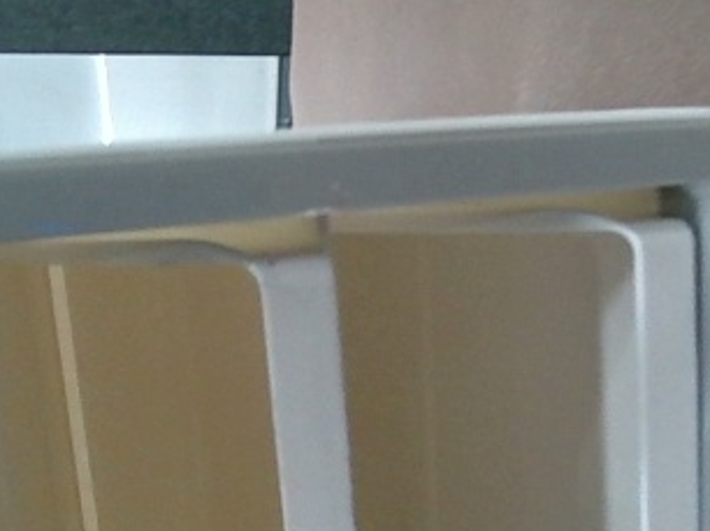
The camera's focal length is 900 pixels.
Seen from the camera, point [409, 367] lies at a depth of 22.8 cm.
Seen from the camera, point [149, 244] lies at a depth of 13.7 cm.
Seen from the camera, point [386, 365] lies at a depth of 23.5 cm.
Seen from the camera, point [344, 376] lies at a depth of 14.6 cm.
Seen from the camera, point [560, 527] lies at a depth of 18.9 cm.
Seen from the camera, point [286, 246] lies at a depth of 14.2 cm.
